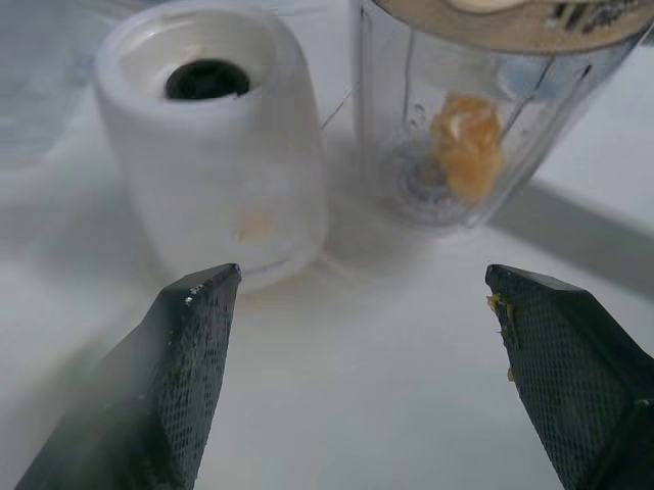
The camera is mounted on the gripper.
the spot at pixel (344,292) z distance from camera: 11.7 in.
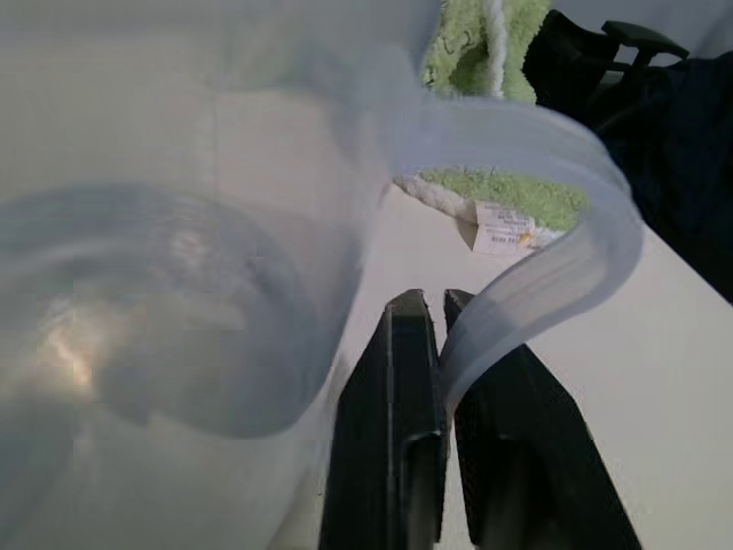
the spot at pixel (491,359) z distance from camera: 2.7 in.
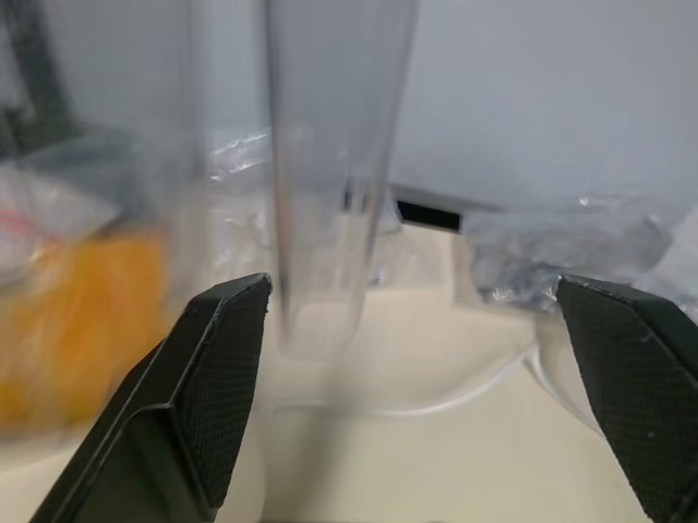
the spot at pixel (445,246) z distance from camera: 16.5 in.
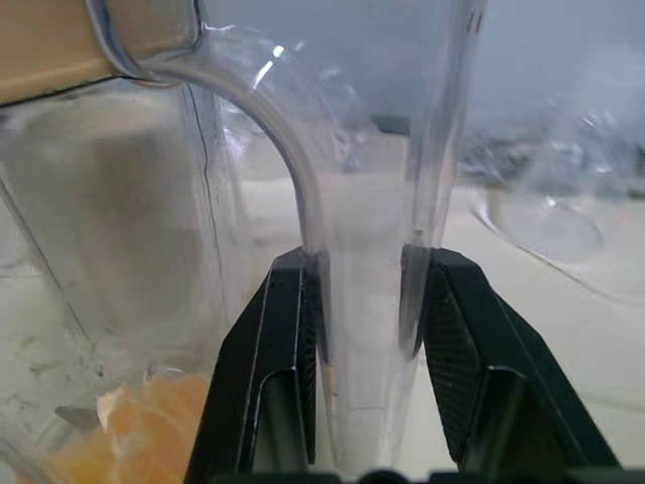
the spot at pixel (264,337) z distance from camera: 2.5 in.
